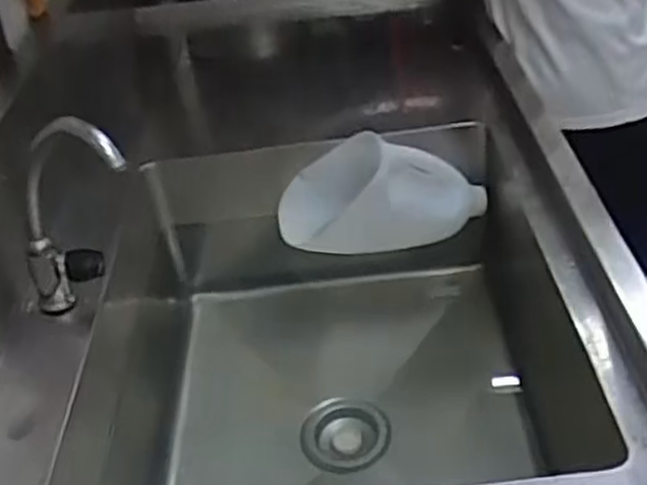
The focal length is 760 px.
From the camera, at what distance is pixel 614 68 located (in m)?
1.212

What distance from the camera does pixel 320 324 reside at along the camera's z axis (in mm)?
1226

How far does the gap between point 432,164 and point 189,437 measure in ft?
1.905

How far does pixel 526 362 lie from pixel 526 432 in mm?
119

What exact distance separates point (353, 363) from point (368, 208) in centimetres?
30.4

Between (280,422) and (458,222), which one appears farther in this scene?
(280,422)

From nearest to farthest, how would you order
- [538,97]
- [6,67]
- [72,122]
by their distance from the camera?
[72,122], [6,67], [538,97]

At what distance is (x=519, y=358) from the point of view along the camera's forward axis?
4.234 feet

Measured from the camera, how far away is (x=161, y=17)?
4.928 ft

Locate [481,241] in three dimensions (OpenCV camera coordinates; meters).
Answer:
(0.239, -0.001, 1.153)

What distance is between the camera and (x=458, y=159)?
117.5 cm

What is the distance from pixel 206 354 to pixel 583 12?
0.770m

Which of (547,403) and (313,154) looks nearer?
(313,154)

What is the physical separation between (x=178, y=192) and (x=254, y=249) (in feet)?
0.492

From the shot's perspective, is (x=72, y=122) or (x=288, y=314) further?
(x=288, y=314)

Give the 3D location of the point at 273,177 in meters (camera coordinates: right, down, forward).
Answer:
(-0.073, -0.094, 1.118)

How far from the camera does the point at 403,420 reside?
122.7 centimetres

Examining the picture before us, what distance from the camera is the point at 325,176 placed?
1.113m

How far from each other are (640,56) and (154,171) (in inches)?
30.50

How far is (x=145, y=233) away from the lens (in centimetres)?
114.8

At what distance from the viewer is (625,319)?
81.4 centimetres

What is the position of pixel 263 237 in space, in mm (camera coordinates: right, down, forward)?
(-91, -7, 1179)

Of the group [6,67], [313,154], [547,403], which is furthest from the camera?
[547,403]
